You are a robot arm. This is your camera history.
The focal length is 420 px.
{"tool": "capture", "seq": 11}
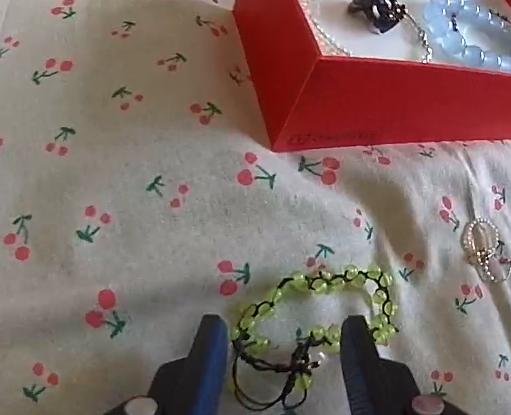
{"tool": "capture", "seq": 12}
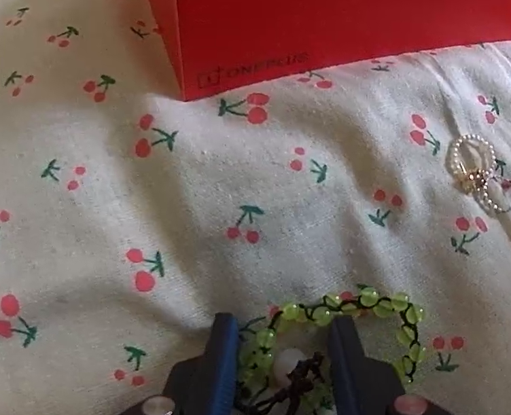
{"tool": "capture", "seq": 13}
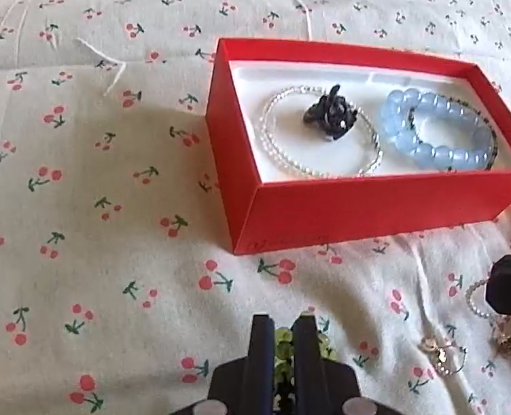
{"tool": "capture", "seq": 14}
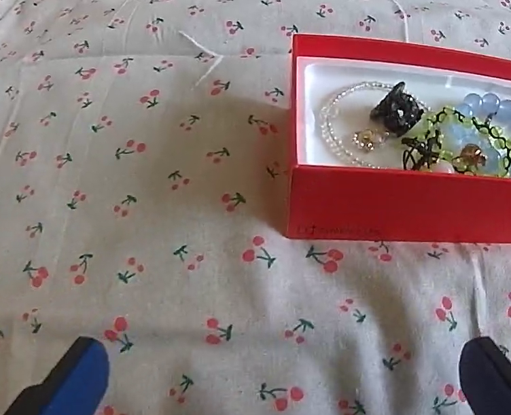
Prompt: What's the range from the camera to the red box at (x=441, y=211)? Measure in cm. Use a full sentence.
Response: The range from the camera to the red box at (x=441, y=211) is 17.7 cm.

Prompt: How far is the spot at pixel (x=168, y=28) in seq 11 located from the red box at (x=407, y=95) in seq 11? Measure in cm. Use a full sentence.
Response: The spot at pixel (x=168, y=28) in seq 11 and the red box at (x=407, y=95) in seq 11 sit about 11.0 cm from each other.

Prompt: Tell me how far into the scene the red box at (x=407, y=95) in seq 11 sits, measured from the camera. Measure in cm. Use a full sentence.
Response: From where the picture was taken, the red box at (x=407, y=95) in seq 11 is about 15.2 cm away.

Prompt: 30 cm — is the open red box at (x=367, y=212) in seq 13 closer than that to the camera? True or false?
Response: True

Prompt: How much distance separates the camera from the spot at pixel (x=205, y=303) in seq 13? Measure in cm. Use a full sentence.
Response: Along the camera's viewing axis, the spot at pixel (x=205, y=303) in seq 13 is 17.4 cm out.

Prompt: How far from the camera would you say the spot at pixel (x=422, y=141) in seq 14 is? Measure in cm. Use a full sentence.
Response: From where the picture was taken, the spot at pixel (x=422, y=141) in seq 14 is about 18.5 cm away.

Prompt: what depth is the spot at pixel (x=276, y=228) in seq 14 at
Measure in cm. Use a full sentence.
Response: The scene depth at the spot at pixel (x=276, y=228) in seq 14 is 20.5 cm.

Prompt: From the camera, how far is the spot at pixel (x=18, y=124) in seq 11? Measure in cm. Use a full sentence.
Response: Looking through the camera, the spot at pixel (x=18, y=124) in seq 11 is about 15.0 cm away.

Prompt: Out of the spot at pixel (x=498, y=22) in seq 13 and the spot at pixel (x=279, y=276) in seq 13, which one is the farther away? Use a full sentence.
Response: Out of the spot at pixel (x=498, y=22) in seq 13 and the spot at pixel (x=279, y=276) in seq 13, the one further from the camera is the spot at pixel (x=498, y=22) in seq 13.

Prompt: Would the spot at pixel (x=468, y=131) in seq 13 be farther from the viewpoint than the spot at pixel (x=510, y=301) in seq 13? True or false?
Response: True

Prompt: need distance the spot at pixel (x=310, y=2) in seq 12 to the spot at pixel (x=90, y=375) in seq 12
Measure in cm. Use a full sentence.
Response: The segment joining the spot at pixel (x=310, y=2) in seq 12 and the spot at pixel (x=90, y=375) in seq 12 has a length of 12.8 cm.

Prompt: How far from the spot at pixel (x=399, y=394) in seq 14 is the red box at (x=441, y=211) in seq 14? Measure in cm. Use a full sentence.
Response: The actual distance between the red box at (x=441, y=211) in seq 14 and the spot at pixel (x=399, y=394) in seq 14 is close to 8.5 cm.

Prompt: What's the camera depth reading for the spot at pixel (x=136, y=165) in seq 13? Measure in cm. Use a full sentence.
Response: Looking through the camera, the spot at pixel (x=136, y=165) in seq 13 is about 20.1 cm away.

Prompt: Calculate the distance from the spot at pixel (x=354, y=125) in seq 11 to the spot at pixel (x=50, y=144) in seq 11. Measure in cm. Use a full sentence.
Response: As the crow flies, the spot at pixel (x=354, y=125) in seq 11 to the spot at pixel (x=50, y=144) in seq 11 is 12.3 cm.

